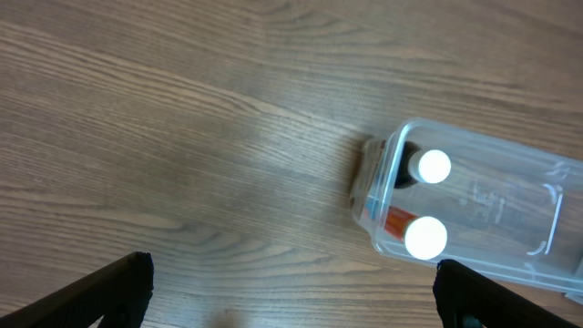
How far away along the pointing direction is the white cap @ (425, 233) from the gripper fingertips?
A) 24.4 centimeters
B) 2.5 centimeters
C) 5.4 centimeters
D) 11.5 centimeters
D) 11.5 centimeters
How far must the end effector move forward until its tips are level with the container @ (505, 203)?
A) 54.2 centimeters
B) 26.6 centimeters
B) 26.6 centimeters
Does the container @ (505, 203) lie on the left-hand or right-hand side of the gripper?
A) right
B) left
A) right
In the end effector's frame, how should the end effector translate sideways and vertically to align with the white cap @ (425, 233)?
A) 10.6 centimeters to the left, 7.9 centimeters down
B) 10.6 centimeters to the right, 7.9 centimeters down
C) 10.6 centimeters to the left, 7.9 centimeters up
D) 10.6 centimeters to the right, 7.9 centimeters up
B) 10.6 centimeters to the right, 7.9 centimeters down
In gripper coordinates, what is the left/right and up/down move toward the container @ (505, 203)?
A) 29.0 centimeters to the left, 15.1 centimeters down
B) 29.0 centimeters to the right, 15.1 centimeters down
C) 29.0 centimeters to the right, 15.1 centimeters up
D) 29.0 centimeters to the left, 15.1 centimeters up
B) 29.0 centimeters to the right, 15.1 centimeters down
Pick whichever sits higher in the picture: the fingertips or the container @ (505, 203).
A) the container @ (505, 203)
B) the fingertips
A) the container @ (505, 203)
